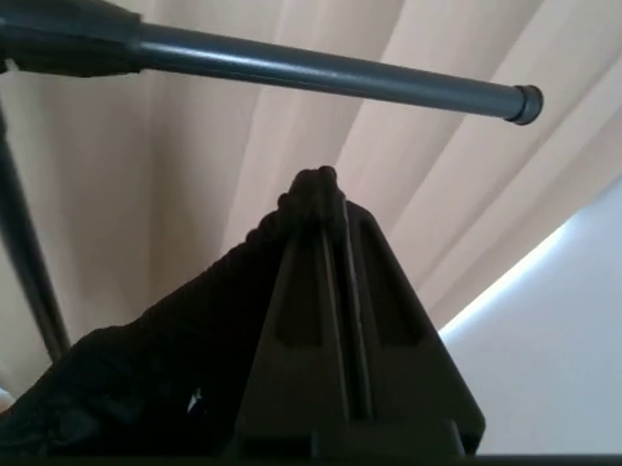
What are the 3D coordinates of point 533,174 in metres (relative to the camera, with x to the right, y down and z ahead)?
(0.424, -0.113, 0.800)

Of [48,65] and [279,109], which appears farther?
[279,109]

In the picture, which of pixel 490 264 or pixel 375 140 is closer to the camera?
pixel 375 140

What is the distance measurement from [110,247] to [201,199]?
198 mm

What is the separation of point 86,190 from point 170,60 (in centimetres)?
50.8

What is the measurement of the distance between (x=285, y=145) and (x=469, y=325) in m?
0.908

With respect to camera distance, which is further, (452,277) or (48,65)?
(452,277)

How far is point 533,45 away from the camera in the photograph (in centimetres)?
55.2

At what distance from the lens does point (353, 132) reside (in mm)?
617

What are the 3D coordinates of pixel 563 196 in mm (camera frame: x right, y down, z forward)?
(533, -78, 887)

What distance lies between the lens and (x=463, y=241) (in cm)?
95.0

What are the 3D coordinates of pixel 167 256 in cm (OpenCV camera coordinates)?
(-27.3, 4.6, 78.3)

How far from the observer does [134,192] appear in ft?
2.045

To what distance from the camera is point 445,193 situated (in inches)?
31.08

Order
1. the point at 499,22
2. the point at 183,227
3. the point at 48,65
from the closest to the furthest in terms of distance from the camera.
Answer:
the point at 48,65 → the point at 499,22 → the point at 183,227

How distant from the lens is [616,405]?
918 mm

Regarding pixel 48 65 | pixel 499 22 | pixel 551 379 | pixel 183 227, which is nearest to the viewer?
pixel 48 65

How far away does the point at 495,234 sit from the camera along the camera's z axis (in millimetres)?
961

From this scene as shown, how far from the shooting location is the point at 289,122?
587 mm

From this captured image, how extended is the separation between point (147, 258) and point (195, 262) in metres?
0.090

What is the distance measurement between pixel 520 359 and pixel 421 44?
0.923 m

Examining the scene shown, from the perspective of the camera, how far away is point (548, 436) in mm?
1059

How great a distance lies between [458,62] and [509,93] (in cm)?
34.9
